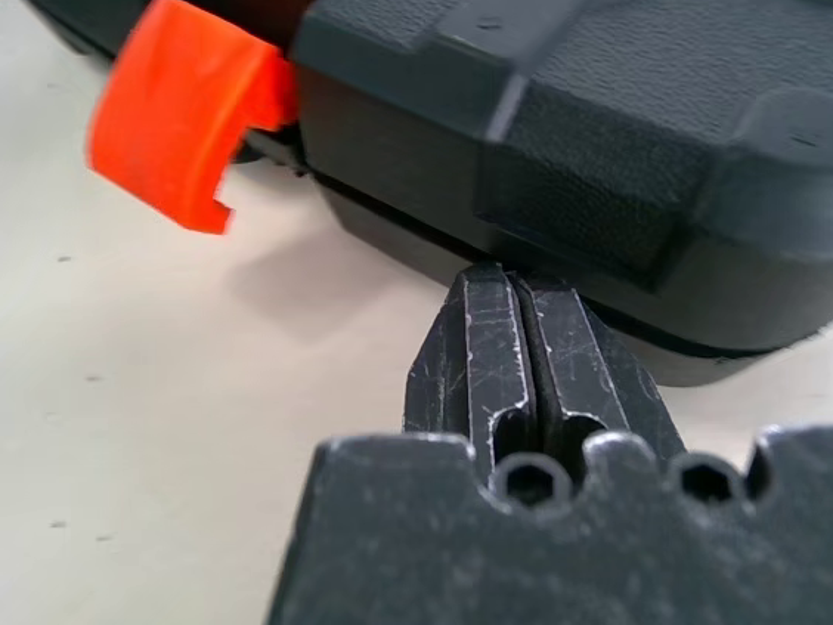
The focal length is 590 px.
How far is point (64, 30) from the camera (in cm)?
15.4
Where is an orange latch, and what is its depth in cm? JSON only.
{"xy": [195, 82], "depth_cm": 9.9}
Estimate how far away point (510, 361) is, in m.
0.067
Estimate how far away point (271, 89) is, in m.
0.102
